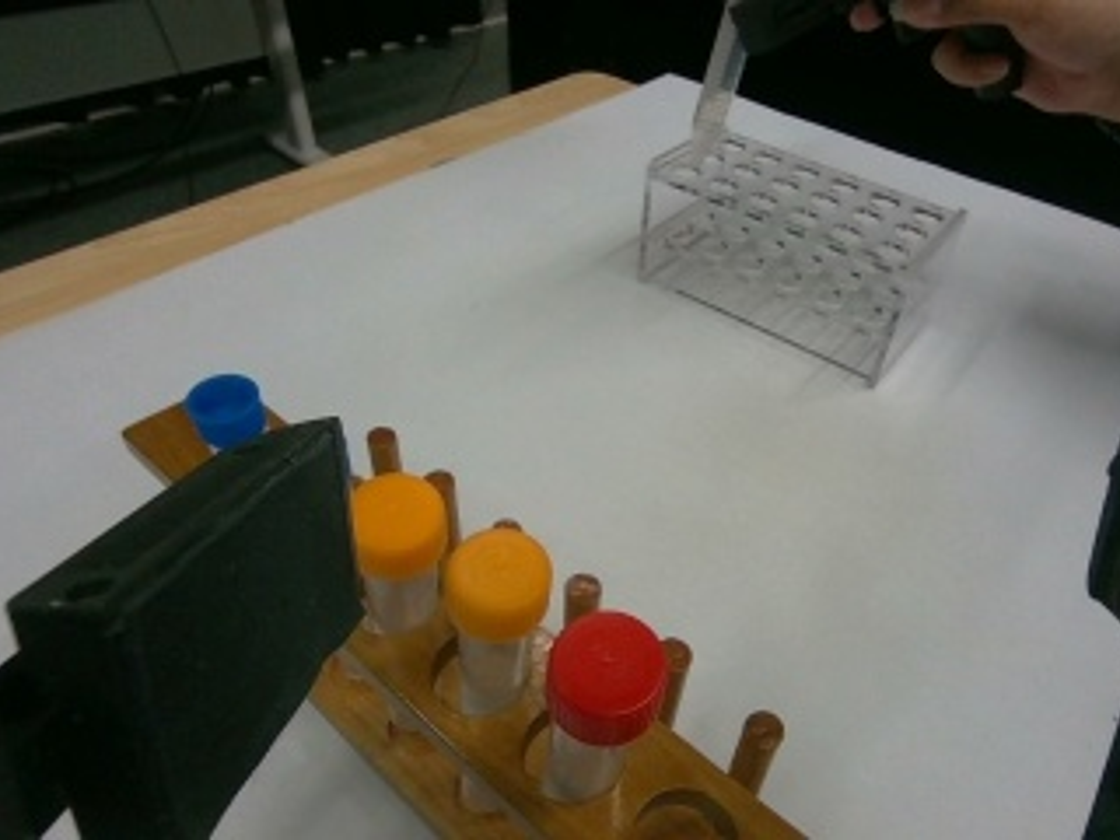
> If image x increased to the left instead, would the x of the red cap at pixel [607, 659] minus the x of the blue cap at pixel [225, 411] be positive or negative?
Negative.
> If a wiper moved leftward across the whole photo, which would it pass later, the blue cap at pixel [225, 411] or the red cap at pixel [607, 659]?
The blue cap.
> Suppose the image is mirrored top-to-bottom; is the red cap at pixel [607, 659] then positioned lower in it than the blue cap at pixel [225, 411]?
No.
